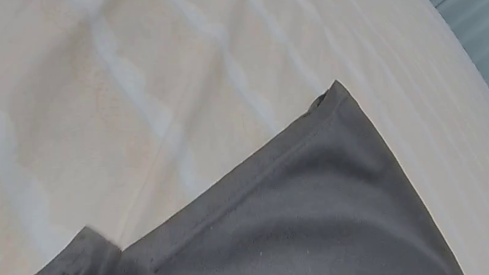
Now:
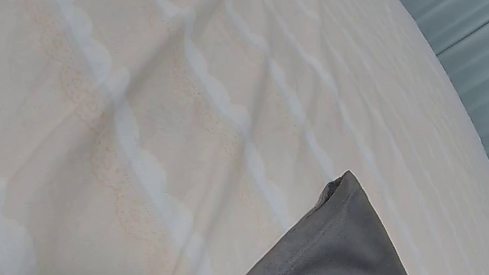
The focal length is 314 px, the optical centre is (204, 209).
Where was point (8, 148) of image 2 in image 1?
out of view
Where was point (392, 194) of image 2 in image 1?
[390, 115]
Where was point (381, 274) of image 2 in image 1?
[384, 185]
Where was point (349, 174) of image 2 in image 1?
[337, 83]
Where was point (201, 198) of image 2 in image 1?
[181, 97]
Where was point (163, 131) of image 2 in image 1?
[140, 43]
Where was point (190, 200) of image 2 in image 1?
[170, 99]
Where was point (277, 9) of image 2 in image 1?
out of view
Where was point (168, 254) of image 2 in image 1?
[149, 143]
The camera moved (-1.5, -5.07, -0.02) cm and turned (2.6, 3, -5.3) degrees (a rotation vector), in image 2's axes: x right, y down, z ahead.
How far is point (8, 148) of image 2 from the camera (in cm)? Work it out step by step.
Same point in image 1: out of view, so can't triangulate
Estimated depth: about 12.7 cm
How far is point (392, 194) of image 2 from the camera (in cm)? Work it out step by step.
Same point in image 1: (390, 115)
Lens distortion: too large to triangulate
Estimated depth: about 30.5 cm
